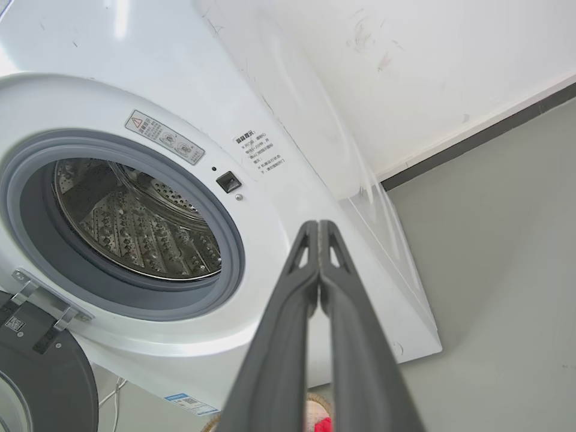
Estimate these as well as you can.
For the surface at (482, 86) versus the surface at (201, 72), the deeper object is the surface at (482, 86).
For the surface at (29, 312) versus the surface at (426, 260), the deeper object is the surface at (426, 260).
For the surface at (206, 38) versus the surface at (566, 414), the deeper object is the surface at (566, 414).
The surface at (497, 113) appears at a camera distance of 803 millimeters.
